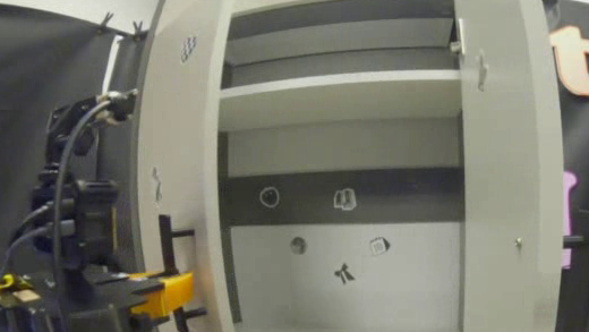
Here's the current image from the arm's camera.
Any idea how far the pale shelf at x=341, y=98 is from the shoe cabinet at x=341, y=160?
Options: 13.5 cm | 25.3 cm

25.3 cm

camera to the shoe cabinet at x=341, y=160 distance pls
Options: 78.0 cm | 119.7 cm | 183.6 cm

78.0 cm

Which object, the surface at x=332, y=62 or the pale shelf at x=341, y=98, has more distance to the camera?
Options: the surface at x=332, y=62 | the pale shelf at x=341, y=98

the surface at x=332, y=62

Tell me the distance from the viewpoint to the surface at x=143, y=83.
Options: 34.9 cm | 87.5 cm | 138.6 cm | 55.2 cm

55.2 cm

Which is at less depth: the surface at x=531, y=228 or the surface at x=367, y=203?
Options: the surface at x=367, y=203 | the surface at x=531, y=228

the surface at x=531, y=228

